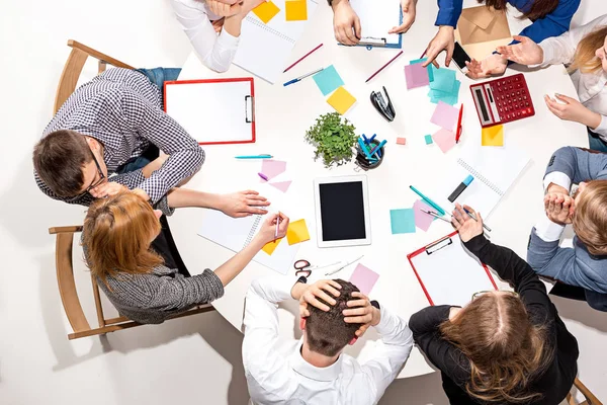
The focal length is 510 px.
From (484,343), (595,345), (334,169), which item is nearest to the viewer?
(484,343)

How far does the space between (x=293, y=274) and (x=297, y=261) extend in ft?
0.16

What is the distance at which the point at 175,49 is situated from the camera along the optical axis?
2639mm

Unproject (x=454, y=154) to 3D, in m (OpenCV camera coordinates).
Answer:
(0.54, -0.17, 1.82)

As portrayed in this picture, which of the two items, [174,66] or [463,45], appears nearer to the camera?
[463,45]

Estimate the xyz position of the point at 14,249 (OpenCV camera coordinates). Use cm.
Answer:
(-141, 23, 248)

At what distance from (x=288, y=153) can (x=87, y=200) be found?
2.38 feet

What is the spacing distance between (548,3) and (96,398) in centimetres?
257

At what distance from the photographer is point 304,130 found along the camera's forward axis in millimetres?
1814

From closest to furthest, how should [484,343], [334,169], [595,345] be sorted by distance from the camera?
[484,343] < [334,169] < [595,345]

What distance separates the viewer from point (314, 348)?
151cm

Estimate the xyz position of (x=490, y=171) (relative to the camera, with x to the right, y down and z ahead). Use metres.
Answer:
(0.66, -0.11, 1.81)

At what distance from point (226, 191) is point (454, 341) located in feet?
2.99

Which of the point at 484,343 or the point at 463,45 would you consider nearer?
the point at 484,343

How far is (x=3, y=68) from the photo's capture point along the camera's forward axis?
2.59 metres

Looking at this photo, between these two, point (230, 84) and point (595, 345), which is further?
point (595, 345)

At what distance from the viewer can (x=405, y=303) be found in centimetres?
176

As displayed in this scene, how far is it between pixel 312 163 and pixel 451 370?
32.5 inches

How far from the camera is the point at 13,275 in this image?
247 cm

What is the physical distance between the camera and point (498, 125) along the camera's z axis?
5.99 ft

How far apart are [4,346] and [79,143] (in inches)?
55.5

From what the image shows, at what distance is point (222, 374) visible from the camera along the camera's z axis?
245cm

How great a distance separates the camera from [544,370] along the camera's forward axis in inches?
62.5
